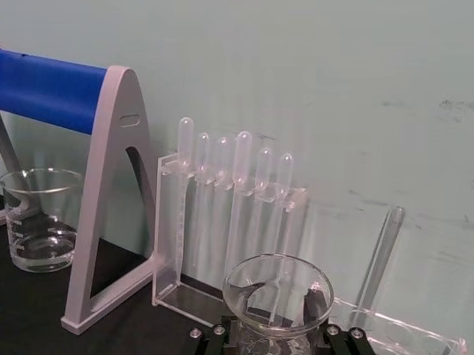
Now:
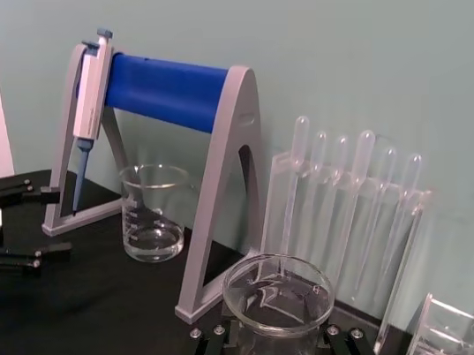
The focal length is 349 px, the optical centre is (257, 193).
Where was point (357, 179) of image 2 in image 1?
[239, 179]
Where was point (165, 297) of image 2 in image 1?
[53, 308]
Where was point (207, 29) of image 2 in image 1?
[97, 27]
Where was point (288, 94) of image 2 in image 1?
[179, 96]
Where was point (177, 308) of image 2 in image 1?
[63, 319]
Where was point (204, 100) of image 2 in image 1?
[83, 100]
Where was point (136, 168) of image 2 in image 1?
[24, 172]
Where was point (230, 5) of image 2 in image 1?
[119, 4]
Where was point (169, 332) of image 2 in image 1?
[51, 345]
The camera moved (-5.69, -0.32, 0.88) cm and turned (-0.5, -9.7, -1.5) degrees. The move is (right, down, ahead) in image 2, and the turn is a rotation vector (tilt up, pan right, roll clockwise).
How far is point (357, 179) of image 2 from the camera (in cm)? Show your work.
In image 1: (239, 179)
Lens distortion: small
Corrected for the turn = (239, 179) rotated by (0.5, 9.7, 1.5) degrees = (299, 176)
Disparity in x = 299 − 357 = -58 px
Pixels from centre = 299 − 257 = 42 px
Depth = (focal length × move right − pixels from centre × move ahead) ÷ disparity = (349 × (-5.69) − 42 × 0.88) ÷ (-58) = (-1985.81 − 36.96) ÷ (-58) = -2022.77 ÷ (-58) = 34.9 cm
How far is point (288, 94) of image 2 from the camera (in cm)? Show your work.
In image 1: (179, 96)
Lens distortion: small
Corrected for the turn = (179, 96) rotated by (0.5, 9.7, 1.5) degrees = (242, 94)
Disparity in x = 242 − 288 = -46 px
Pixels from centre = 242 − 257 = -15 px
Depth = (focal length × move right − pixels from centre × move ahead) ÷ disparity = (349 × (-5.69) − (-15) × 0.88) ÷ (-46) = (-1985.81 − (-13.2)) ÷ (-46) = -1972.61 ÷ (-46) = 42.9 cm
